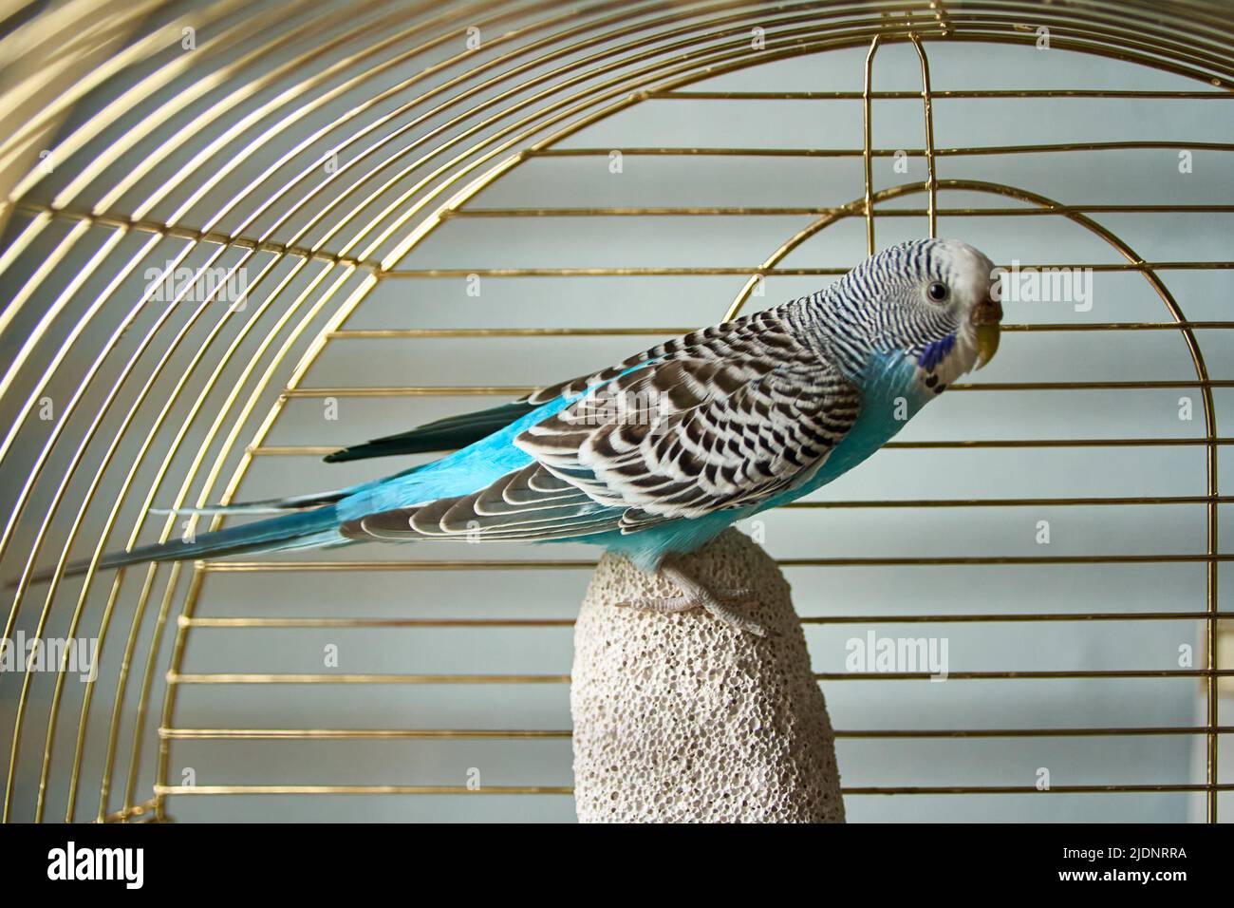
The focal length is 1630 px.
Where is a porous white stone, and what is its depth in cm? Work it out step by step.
Location: (699, 703)
Edge pixels: (600, 559), (782, 822)
Size in pixels = √((782 − 600)² + (822 − 559)²) = 320 px
Real size ≈ 5.9 cm
Distance from the camera = focal length × real size / size in pixels = 1630 × 5.9 / 320 = 30.1 cm
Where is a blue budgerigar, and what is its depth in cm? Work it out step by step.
Location: (669, 432)
Edge pixels: (77, 566), (995, 321)
Size in pixels = √((995 − 77)² + (566 − 321)²) = 950 px
Real size ≈ 17.0 cm
Distance from the camera = focal length × real size / size in pixels = 1630 × 17.0 / 950 = 29.2 cm
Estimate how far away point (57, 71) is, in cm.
22.6
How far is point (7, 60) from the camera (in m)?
0.221
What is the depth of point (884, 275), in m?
0.292
